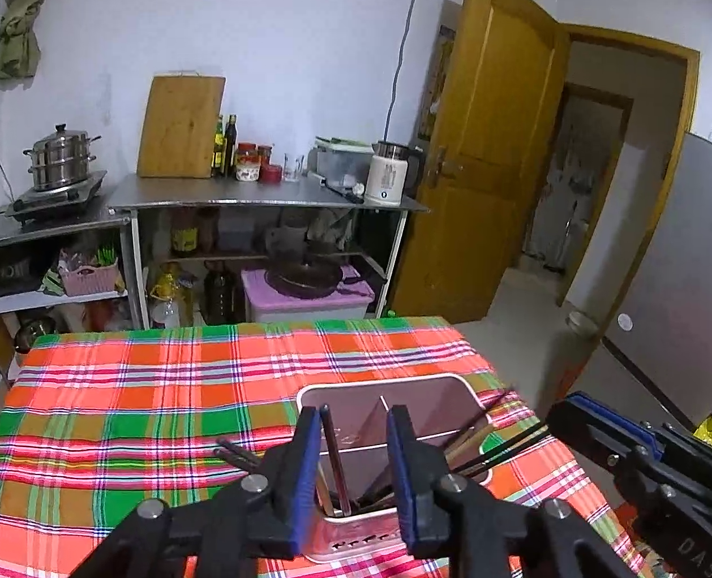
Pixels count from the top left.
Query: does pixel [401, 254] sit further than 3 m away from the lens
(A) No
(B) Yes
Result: A
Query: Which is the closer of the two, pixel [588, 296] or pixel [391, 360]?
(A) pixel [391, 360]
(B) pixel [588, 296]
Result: A
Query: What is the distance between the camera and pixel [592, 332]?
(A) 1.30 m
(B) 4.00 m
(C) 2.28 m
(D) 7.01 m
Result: C
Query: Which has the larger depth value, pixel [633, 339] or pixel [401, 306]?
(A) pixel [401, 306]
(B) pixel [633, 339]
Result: A
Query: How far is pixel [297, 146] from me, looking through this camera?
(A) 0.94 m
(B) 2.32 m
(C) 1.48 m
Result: C
